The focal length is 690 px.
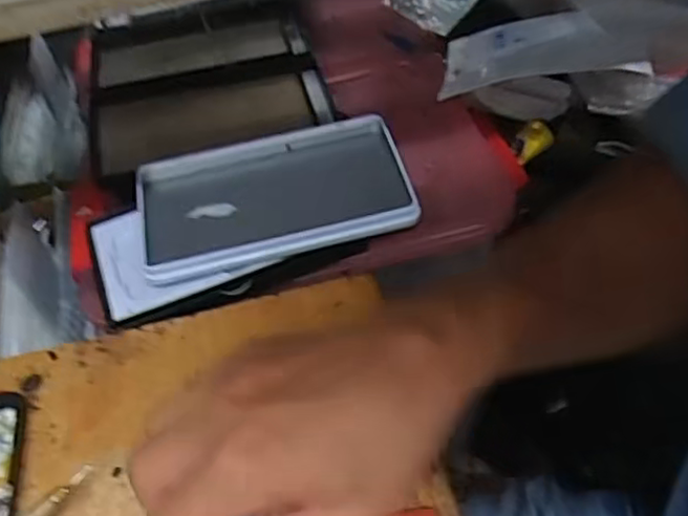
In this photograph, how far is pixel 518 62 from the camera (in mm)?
506

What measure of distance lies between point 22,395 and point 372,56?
0.368 m

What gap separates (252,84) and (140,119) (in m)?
0.093

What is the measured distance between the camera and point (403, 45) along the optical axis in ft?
1.854

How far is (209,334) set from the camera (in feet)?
1.276

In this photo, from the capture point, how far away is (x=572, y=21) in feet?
1.702

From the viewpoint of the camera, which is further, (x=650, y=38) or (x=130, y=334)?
(x=650, y=38)

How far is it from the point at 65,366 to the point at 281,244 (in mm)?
144

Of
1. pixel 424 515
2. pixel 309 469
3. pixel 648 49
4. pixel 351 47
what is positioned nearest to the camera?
pixel 309 469

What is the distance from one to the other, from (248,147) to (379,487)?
0.955ft

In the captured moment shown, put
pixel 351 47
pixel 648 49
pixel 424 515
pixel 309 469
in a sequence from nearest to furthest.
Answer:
1. pixel 309 469
2. pixel 424 515
3. pixel 648 49
4. pixel 351 47

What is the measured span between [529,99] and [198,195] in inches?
11.82

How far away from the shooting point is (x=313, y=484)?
0.250 m

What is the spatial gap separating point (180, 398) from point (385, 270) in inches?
7.99

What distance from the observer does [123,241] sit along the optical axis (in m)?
0.455

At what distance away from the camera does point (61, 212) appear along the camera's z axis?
0.584 meters

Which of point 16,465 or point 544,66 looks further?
point 544,66

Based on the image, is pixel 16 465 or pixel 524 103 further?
pixel 524 103

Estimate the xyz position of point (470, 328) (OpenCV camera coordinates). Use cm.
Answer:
(5.0, 2.8, 27.7)

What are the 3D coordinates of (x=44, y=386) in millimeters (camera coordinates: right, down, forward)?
(-166, 71, 378)

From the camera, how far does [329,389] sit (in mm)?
260

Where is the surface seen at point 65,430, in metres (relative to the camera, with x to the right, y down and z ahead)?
(-0.148, 0.092, 0.362)

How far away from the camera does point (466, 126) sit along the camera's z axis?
0.529 metres
